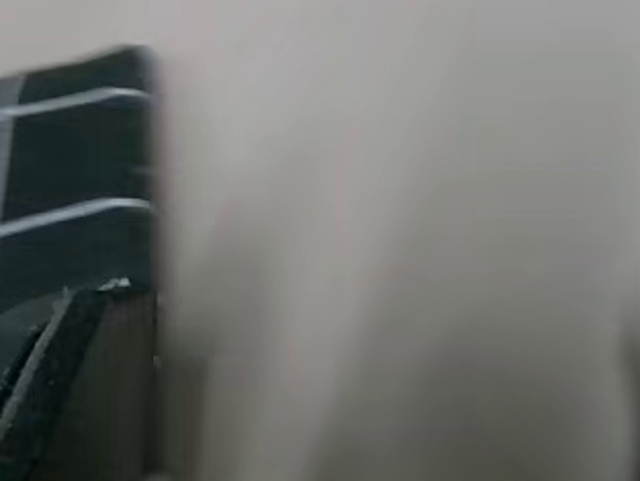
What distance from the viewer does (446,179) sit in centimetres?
15.7

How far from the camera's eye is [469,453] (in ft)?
0.408

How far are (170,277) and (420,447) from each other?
56mm

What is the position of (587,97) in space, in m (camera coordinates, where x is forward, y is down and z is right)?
(0.165, -0.029, 0.055)

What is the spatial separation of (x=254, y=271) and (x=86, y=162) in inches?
1.61

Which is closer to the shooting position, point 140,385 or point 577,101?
point 140,385

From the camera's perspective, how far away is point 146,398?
9.6 cm

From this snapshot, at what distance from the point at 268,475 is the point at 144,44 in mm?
112

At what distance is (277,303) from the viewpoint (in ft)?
0.476

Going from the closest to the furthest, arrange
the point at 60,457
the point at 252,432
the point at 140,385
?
the point at 60,457 → the point at 140,385 → the point at 252,432

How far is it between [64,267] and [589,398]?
91 mm

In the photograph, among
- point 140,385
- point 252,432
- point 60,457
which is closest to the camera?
point 60,457

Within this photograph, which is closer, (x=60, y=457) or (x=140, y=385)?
(x=60, y=457)

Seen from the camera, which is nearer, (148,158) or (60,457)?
(60,457)

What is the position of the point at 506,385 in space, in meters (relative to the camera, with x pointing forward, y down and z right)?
(0.130, 0.023, 0.030)

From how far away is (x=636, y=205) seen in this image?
0.483ft

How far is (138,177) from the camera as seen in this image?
0.511ft

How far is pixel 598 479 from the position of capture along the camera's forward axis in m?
0.119

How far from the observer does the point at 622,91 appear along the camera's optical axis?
0.164 metres

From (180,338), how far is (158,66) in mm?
73

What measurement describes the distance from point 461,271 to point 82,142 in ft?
0.261

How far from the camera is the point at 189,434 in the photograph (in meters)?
0.132

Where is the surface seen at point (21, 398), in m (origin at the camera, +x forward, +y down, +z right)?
(0.066, 0.013, -0.024)
